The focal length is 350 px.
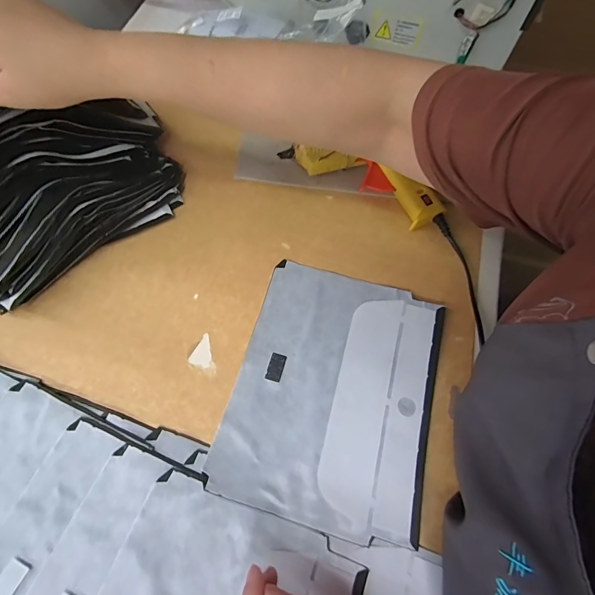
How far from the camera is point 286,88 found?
265 mm

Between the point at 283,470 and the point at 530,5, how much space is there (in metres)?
0.722

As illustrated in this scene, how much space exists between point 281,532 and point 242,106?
0.357 m

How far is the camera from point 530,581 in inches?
8.13

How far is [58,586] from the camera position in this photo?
0.944 ft

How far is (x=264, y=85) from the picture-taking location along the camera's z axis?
0.264 m

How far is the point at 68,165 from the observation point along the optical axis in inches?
15.30

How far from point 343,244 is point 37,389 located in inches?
14.36

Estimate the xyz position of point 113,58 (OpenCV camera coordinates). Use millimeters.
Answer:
(-131, -170, 250)

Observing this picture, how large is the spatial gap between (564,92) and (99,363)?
0.443m

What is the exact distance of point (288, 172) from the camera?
46.9 cm

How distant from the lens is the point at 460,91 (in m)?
0.238

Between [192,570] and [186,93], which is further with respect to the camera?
[192,570]

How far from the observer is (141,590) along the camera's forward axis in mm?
288

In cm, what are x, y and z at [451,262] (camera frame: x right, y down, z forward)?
(18.6, -4.2, 42.7)

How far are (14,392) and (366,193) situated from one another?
0.452 meters

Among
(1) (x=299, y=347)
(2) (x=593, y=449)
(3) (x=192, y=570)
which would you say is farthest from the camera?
(1) (x=299, y=347)

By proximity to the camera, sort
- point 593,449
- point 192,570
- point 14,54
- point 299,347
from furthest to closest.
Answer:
point 299,347 → point 192,570 → point 14,54 → point 593,449

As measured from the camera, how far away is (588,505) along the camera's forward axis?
206 millimetres

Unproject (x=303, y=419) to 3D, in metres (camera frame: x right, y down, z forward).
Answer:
(0.006, 0.121, 0.354)

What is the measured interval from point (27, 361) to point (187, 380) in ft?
0.566

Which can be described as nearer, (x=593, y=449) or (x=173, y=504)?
(x=593, y=449)

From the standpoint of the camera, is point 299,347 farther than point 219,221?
No
